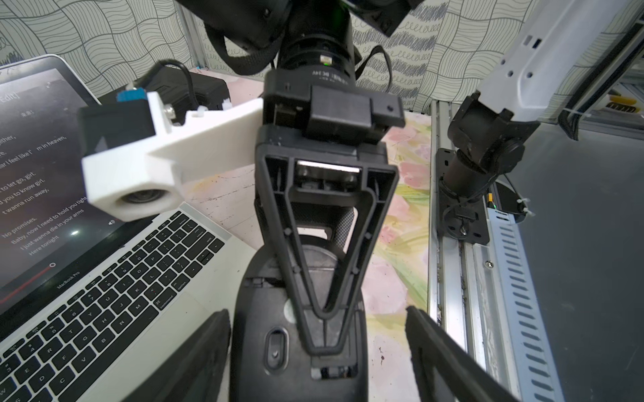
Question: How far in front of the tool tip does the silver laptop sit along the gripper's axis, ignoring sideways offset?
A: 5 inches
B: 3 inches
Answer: A: 5 inches

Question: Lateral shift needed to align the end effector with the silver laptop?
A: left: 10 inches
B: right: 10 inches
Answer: A: left: 10 inches

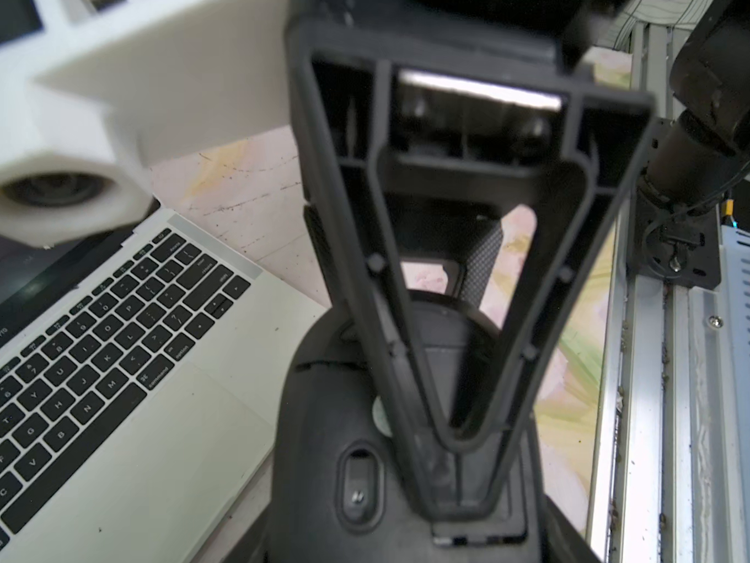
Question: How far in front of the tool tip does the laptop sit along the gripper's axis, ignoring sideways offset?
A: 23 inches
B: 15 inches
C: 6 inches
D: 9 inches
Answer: C: 6 inches

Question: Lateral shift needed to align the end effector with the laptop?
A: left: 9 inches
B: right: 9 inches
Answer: A: left: 9 inches

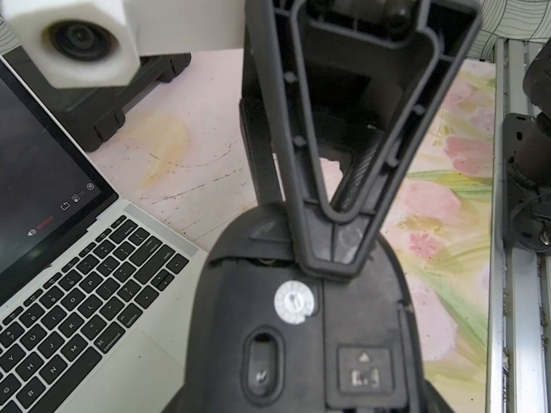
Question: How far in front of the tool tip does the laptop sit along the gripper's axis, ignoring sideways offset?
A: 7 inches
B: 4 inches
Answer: A: 7 inches

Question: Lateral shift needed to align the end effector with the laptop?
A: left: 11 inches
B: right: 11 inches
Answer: A: left: 11 inches

